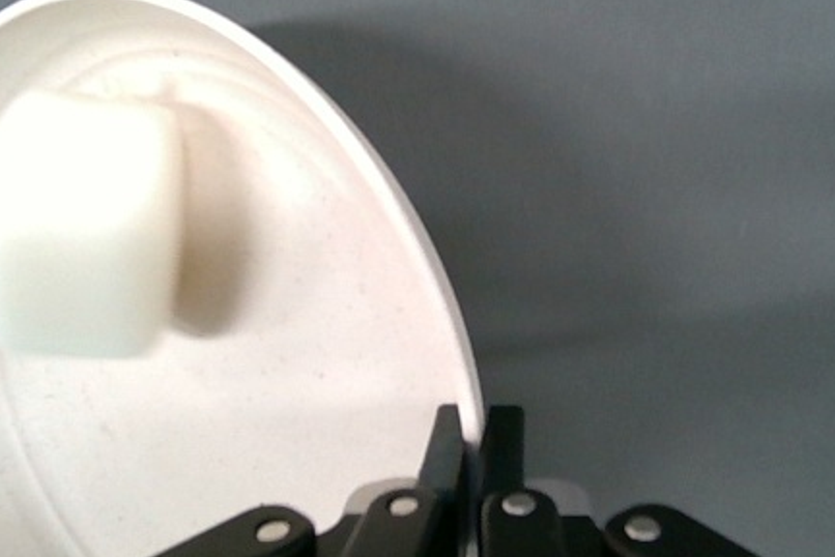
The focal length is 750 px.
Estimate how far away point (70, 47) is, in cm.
19.6
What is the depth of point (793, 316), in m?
0.247
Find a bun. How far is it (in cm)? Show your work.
Position in the image: (78, 229)
Endpoints: (67, 357), (86, 97)
Size in pixels = √((86 − 67)² + (357 − 97)²) = 261 px
Actual size ≈ 6.9 cm
Distance = focal length × actual size ÷ size in pixels = 750 × 6.9 ÷ 261 = 19.8 cm
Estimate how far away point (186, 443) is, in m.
0.208
